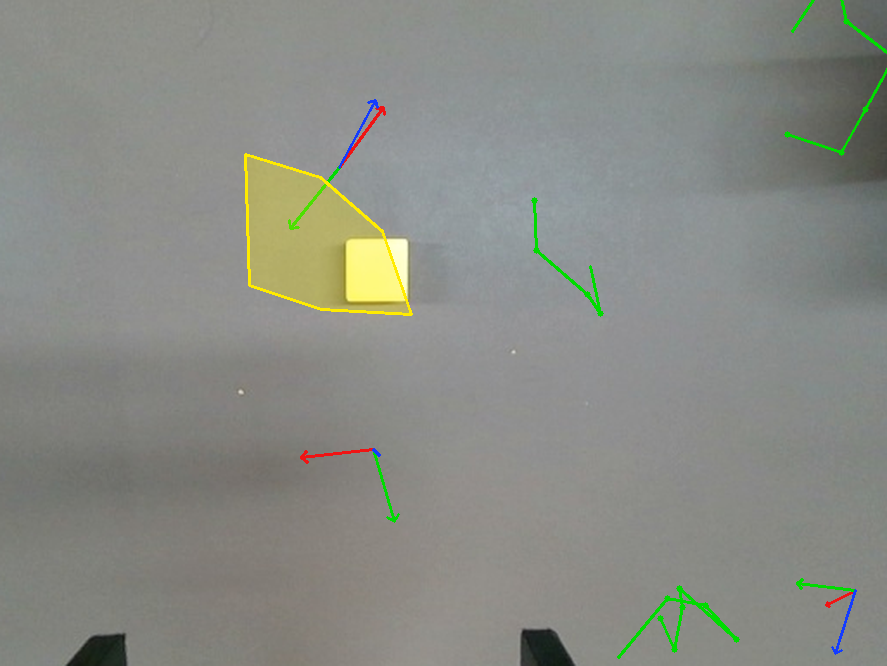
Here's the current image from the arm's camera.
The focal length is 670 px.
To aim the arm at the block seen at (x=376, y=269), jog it 2.0 cm right and 12.2 cm up.
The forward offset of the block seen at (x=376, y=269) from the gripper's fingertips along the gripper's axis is 39.9 cm.
